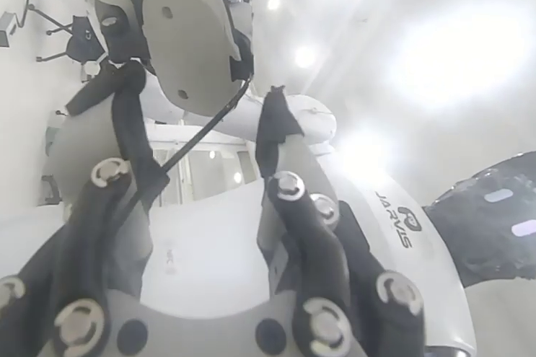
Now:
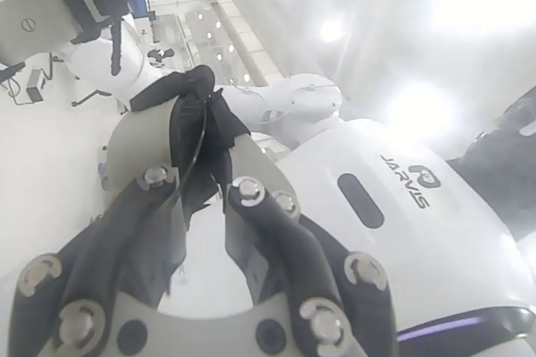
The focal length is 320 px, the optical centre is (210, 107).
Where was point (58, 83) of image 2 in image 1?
[28, 33]
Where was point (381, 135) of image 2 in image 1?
[376, 173]
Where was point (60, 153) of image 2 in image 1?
[11, 107]
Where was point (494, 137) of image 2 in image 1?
[462, 196]
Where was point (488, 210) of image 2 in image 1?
[450, 260]
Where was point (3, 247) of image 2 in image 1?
out of view
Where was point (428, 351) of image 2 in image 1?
out of view
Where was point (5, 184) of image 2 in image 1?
out of view
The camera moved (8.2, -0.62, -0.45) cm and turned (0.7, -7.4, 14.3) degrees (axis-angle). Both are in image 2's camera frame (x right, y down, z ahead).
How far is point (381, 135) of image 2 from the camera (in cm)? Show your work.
Same point in image 1: (376, 173)
Lens distortion: small
Without the rotation = (376, 173) rotated by (-0.7, 7.4, -14.3) degrees = (446, 131)
Parallax in x = 446 − 381 = 65 px
Pixels from centre = 446 − 210 = 236 px
Depth = (focal length × move right − pixels from centre × move ahead) / parallax = (320 × 8.2 − 236 × (-0.45)) / 65 = (2624 − (-106.2)) / 65 = 2730.2 / 65 = 42.0 cm
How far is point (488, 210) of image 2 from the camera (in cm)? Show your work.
Same point in image 1: (450, 260)
Lens distortion: small
Without the rotation = (450, 260) rotated by (-0.7, 7.4, -14.3) degrees = (560, 206)
Parallax in x = 560 − 488 = 72 px
Pixels from centre = 560 − 210 = 350 px
Depth = (focal length × move right − pixels from centre × move ahead) / parallax = (320 × 8.2 − 350 × (-0.45)) / 72 = (2624 − (-157.5)) / 72 = 2781.5 / 72 = 38.6 cm
